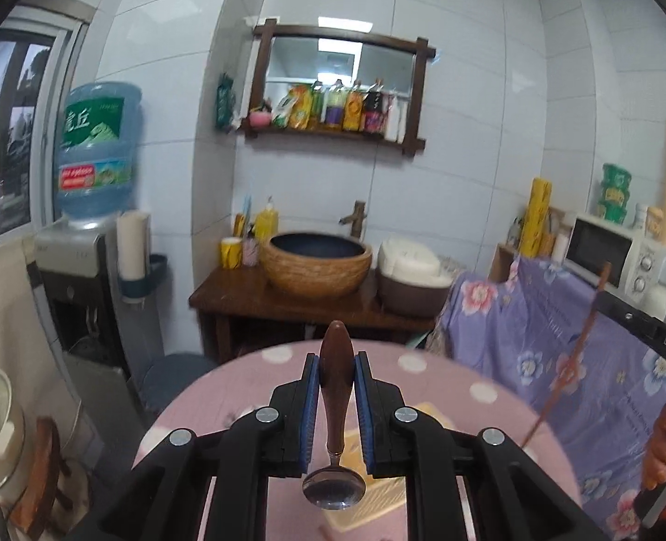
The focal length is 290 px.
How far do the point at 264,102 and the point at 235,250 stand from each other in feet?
2.09

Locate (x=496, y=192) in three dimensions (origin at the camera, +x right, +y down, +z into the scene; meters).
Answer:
(0.787, -0.392, 1.180)

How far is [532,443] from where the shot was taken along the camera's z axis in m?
0.38

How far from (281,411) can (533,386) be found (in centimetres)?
110.5

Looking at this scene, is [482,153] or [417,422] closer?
[417,422]

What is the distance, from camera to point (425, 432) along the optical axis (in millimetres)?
63

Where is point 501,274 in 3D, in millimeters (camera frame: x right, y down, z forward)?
(835, 10, 1237)

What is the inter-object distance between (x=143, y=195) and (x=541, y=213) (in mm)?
1535

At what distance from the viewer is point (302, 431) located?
0.07 m

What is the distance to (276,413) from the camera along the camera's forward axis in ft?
0.24

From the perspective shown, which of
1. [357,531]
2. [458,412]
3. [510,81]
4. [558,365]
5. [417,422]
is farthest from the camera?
[510,81]

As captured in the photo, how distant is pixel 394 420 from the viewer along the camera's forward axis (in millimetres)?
70

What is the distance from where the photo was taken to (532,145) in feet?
3.57

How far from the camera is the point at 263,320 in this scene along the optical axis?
979mm

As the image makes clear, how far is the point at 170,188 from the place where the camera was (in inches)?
29.57

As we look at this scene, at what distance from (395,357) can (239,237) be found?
0.78 meters

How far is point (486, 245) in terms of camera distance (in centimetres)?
127.4

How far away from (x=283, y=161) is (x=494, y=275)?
44.96 inches

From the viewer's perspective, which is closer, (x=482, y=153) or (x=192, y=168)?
(x=192, y=168)

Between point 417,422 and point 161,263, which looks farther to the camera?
point 161,263

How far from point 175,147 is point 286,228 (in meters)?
0.61

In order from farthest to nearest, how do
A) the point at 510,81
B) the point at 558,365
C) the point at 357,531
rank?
the point at 510,81 → the point at 558,365 → the point at 357,531

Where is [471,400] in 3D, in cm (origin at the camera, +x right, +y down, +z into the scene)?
(30.0, 27.6, 51.8)
